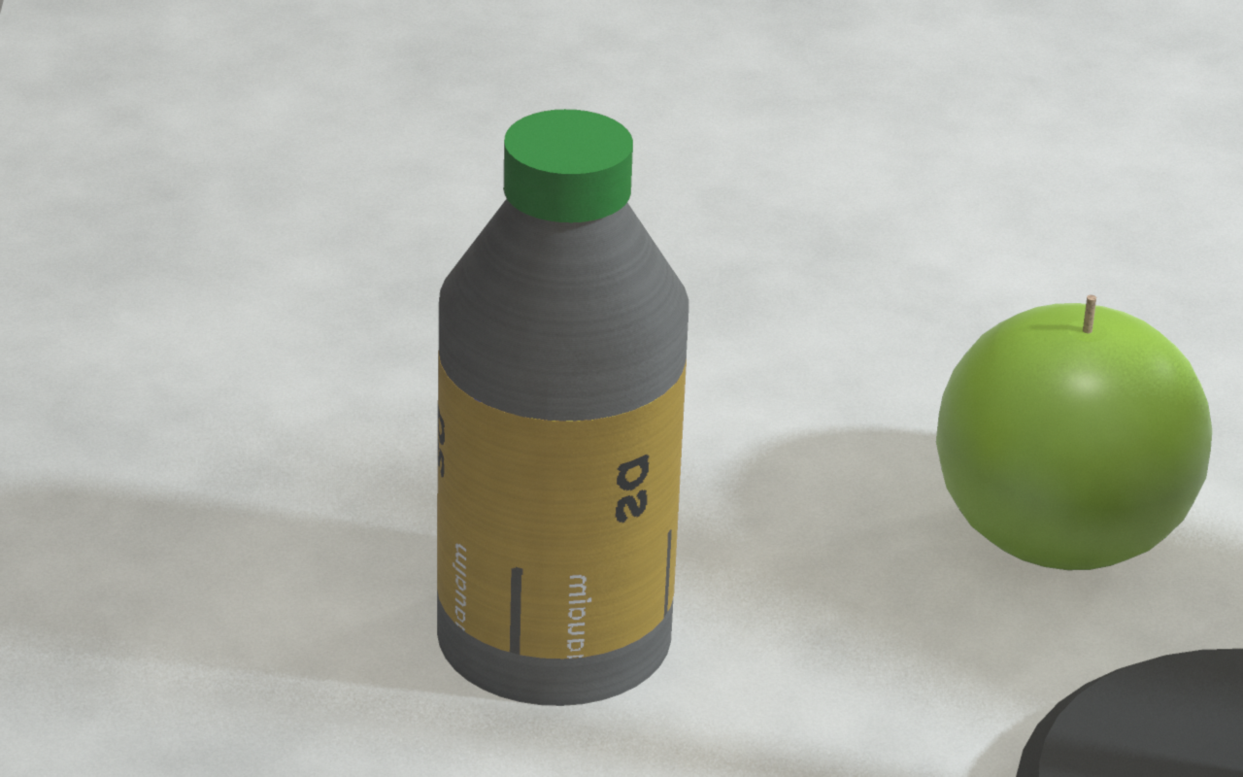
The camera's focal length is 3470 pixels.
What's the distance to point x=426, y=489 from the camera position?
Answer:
36.7in.
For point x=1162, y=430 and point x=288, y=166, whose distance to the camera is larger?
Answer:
Point x=288, y=166.
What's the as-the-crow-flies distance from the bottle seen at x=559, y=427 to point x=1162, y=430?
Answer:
6.5in.
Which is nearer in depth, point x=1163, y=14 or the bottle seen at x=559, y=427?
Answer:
The bottle seen at x=559, y=427.
